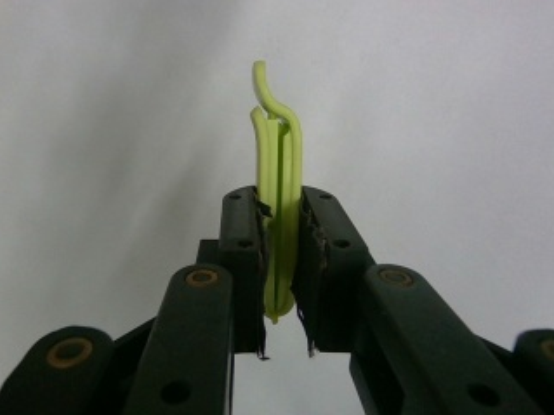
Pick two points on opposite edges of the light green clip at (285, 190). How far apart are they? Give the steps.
True size ~ 1.1 cm
Edge pixels: (258, 192), (301, 189)
Size in the image = sqrt((301 - 258)**2 + (192 - 189)**2) = 43 px
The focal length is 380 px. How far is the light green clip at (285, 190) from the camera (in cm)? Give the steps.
Depth = focal length * true size / size in the image = 380 * 1.1 / 43 = 9.7 cm
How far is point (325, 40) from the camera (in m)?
0.163
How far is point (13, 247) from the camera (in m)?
0.172
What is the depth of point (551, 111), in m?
0.165
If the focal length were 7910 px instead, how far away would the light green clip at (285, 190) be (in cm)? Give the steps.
Depth = focal length * true size / size in the image = 7910 * 1.1 / 43 = 202.3 cm
